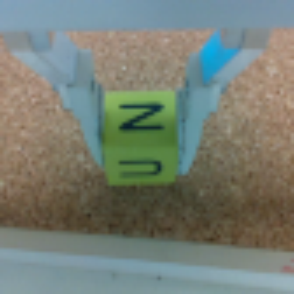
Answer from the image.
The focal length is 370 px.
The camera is 0.19 m above the table.
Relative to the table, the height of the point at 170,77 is 0.00 m.
